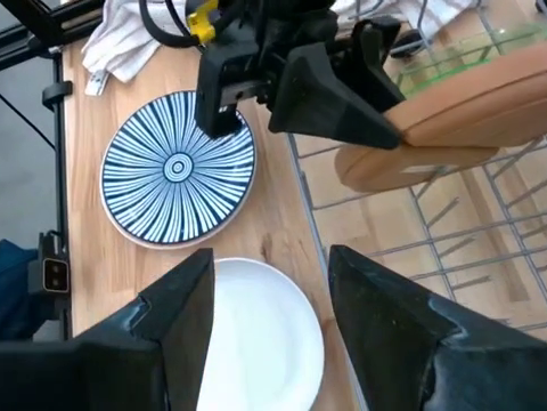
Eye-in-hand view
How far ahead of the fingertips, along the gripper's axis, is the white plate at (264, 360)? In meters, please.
0.232 meters

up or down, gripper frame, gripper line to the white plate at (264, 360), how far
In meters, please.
0.252 meters down

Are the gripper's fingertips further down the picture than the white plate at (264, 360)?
no

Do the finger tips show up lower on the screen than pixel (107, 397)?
no

